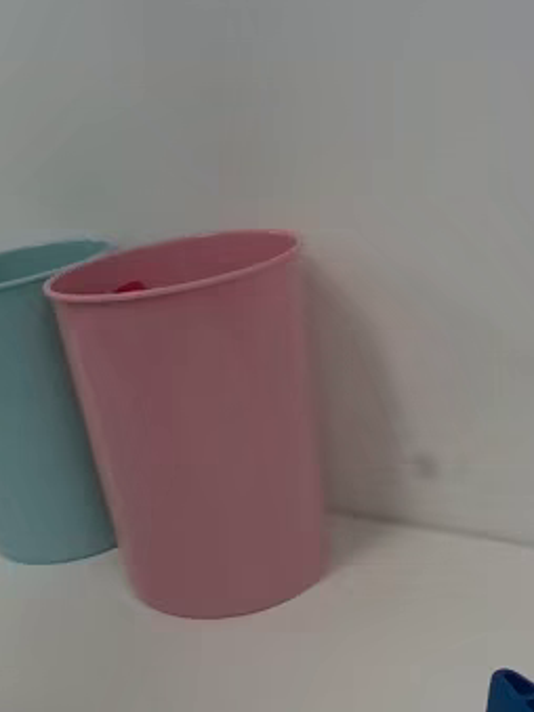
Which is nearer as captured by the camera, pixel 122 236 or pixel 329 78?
pixel 329 78

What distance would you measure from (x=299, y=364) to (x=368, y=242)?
99 millimetres

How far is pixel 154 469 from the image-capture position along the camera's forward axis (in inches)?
19.47

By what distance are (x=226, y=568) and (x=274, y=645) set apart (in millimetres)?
57

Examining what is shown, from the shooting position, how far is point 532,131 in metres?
0.485

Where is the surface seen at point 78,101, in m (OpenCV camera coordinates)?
(-0.143, -0.190, 0.642)

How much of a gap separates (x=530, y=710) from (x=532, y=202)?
15.89 inches

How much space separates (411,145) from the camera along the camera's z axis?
0.525 m

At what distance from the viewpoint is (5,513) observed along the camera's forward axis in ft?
2.007

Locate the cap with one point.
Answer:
(127, 290)

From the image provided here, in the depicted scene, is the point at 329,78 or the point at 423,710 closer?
the point at 423,710

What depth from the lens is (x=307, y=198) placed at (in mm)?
571

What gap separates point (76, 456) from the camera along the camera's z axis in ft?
1.965

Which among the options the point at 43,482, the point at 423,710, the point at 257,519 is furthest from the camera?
the point at 43,482

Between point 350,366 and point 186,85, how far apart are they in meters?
0.224

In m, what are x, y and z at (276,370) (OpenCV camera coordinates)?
(0.005, 0.010, 0.497)

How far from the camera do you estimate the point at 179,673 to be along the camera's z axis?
0.476 m

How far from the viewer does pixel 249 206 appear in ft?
1.960
